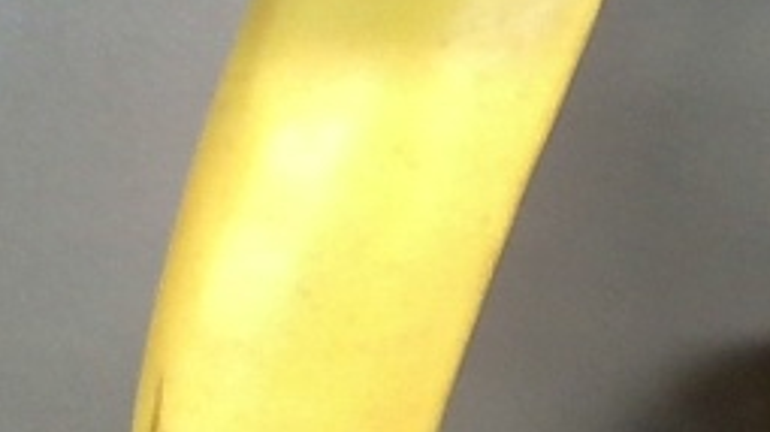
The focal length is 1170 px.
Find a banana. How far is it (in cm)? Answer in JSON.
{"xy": [412, 37], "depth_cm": 11.7}
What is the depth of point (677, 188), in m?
0.261
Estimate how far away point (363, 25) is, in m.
0.117
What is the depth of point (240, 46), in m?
0.128
